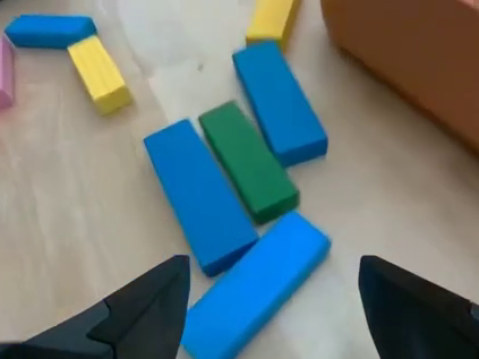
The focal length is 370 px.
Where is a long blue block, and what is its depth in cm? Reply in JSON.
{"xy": [291, 128], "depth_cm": 19.6}
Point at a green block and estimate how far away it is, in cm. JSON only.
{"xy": [266, 188], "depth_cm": 17.9}
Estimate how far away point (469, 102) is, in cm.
16.2
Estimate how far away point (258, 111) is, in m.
0.207
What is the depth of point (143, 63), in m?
0.271
